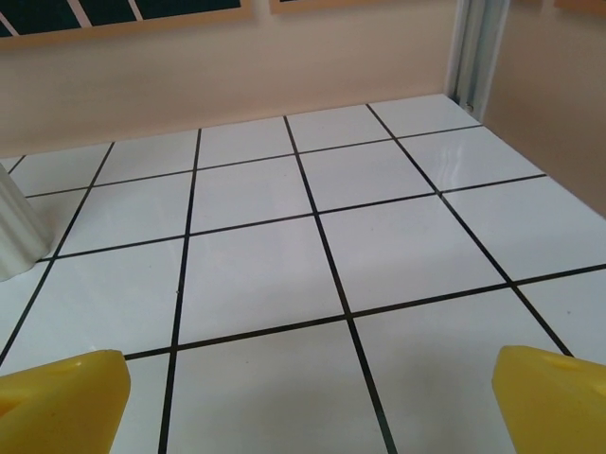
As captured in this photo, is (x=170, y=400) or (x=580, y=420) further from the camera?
(x=170, y=400)

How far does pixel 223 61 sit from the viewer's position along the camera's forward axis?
0.43 meters

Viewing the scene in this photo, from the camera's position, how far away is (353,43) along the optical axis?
17.22 inches

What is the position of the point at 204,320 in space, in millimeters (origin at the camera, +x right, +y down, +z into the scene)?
(-58, 53, 221)

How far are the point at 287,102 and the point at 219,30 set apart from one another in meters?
0.11

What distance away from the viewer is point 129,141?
42.4 cm

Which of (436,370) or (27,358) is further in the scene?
(27,358)

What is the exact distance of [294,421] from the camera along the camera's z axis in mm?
172

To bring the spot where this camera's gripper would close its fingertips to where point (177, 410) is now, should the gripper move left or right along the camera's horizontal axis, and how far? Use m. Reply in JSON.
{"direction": "left", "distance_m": 0.063}

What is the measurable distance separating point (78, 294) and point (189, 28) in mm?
308

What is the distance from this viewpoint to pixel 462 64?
462mm

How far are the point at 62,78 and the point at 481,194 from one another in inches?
17.76

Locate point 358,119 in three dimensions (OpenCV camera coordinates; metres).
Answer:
(0.062, -0.125, 0.418)

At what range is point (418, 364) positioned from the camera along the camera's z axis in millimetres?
188

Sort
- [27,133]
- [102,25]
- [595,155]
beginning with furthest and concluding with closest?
[27,133] > [102,25] > [595,155]

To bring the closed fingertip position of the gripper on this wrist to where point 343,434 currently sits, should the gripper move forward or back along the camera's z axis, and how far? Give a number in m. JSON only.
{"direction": "forward", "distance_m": 0.073}

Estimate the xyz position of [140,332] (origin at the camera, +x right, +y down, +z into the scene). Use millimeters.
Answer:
(-95, 60, 218)

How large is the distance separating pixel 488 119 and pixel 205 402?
465 millimetres

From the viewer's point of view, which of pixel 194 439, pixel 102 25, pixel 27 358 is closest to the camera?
pixel 194 439

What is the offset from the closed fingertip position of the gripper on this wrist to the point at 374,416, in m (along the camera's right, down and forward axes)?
(0.031, 0.051, 0.077)

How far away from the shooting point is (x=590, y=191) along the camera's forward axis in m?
0.34

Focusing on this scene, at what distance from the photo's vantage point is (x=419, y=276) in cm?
23.3

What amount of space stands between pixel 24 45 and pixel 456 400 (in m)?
0.51

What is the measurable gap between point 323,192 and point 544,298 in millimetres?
173

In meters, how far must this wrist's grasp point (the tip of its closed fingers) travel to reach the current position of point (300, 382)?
0.10

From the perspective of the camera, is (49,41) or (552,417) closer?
(552,417)

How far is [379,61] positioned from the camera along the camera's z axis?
1.492 feet
